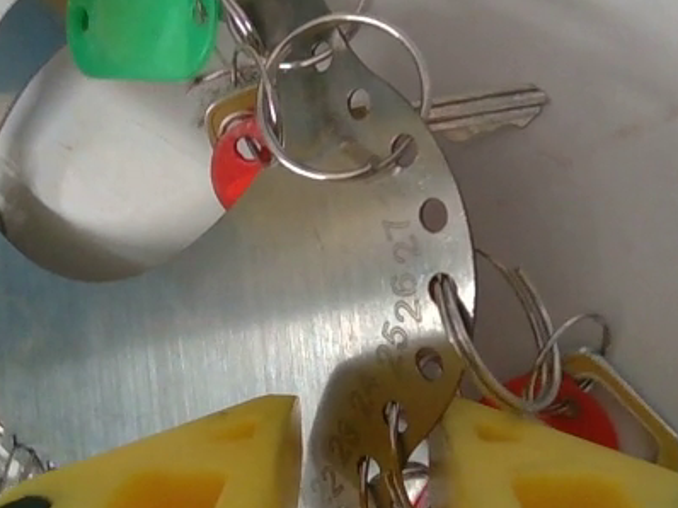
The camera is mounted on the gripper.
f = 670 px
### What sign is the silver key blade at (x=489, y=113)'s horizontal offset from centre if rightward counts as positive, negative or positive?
positive

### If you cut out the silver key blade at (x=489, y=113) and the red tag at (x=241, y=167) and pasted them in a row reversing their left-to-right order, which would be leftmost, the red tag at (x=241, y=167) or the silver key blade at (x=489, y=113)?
the silver key blade

